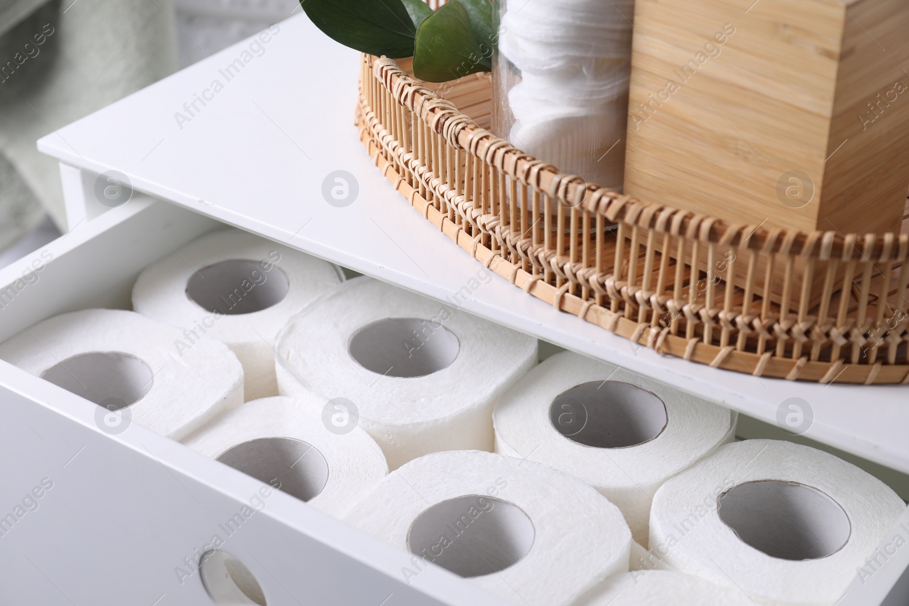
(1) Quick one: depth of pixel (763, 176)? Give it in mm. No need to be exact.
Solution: 426 mm
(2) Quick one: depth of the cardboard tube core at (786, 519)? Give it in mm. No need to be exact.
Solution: 493 mm
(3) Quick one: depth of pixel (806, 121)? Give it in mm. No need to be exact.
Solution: 410 mm
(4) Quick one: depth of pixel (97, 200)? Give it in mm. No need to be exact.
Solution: 584 mm
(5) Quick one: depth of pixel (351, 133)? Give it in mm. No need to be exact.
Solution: 564 mm
